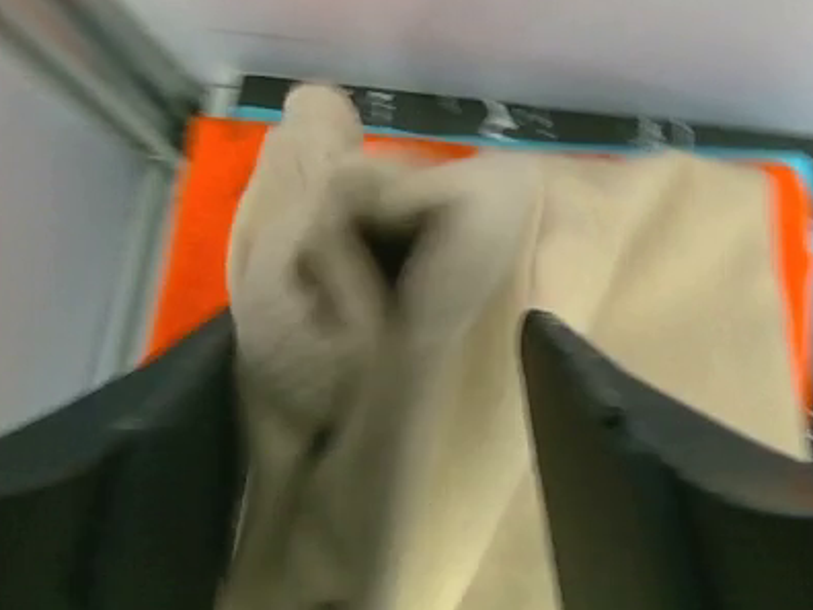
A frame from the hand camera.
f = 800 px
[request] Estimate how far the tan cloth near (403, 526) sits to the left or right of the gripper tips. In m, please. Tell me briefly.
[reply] From here, 0.003m right.
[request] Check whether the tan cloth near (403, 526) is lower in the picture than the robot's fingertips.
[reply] Yes.
